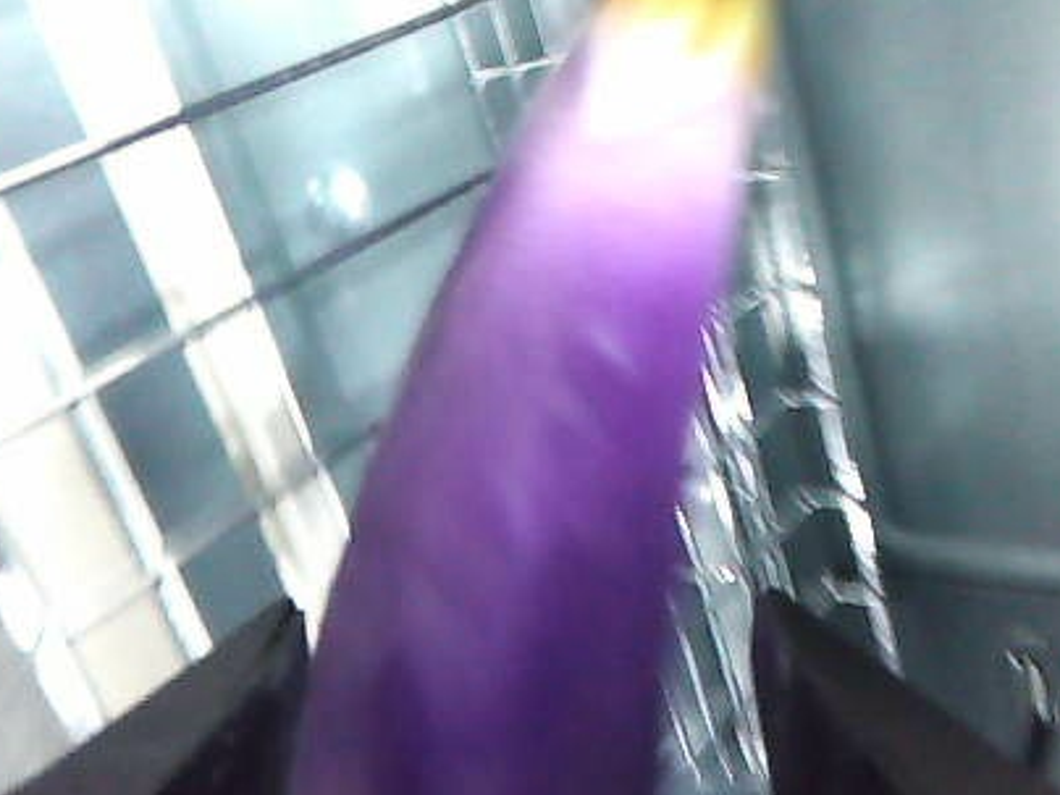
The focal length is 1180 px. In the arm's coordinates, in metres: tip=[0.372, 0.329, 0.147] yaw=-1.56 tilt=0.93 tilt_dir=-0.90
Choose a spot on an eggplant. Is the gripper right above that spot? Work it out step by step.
Eggplant: at (560, 463)
Where the gripper would land: (29, 585)
Error right in the picture: about -0.011 m, ignoring height (the point only appears right of the landing spot because of the viewpoint)
Error up in the picture: about 0.017 m
Picture right, in the arm's axes = (cos(yaw), sin(yaw)) = (cos(-1.56), sin(-1.56)) = (0.011, -1.000)
Picture up, in the arm's axes = (-sin(yaw), cos(yaw)) = (1.000, 0.011)
Move = error right * picture right + error up * picture up = -0.011 * (0.011, -1.000) + 0.017 * (1.000, 0.011) = (0.017, 0.011) m
Target = tip + move = (0.372, 0.329) + (0.017, 0.011) = (0.389, 0.340) m
Length of the move = sqrt(0.017^2 + 0.011^2) = 0.02025 m
Lined up (within 0.02 m)? 0.02025 >= 0.02, so no
